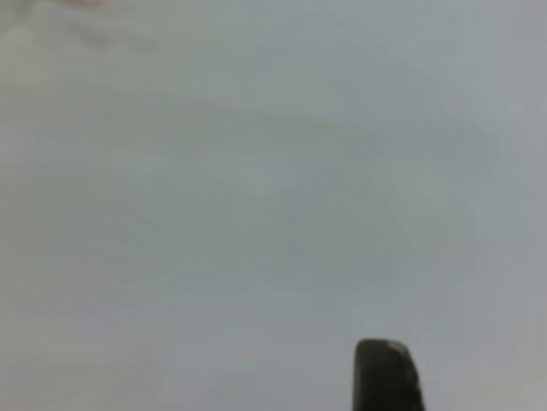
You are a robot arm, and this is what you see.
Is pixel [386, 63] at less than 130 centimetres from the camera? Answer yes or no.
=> Yes.
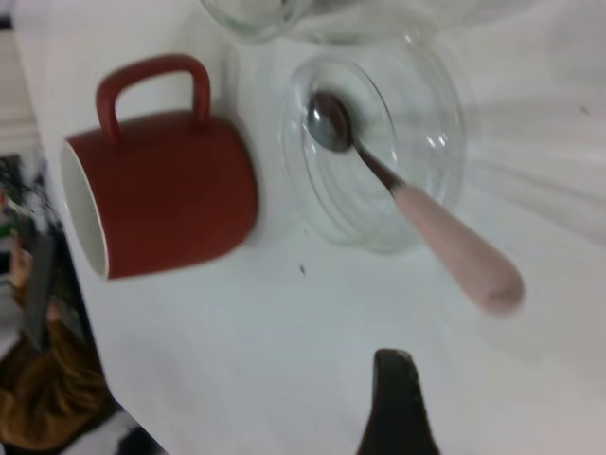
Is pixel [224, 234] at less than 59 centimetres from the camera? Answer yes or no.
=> Yes.
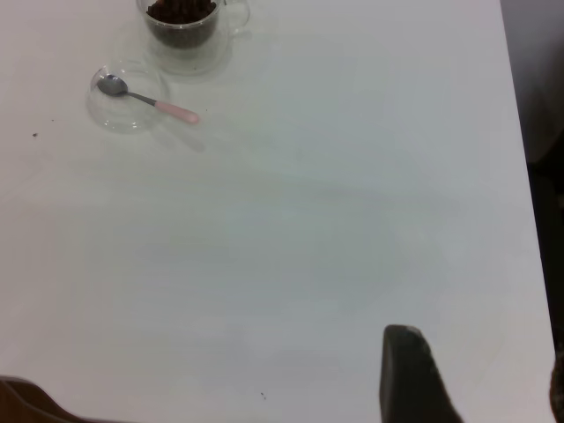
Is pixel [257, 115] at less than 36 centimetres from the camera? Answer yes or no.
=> No.
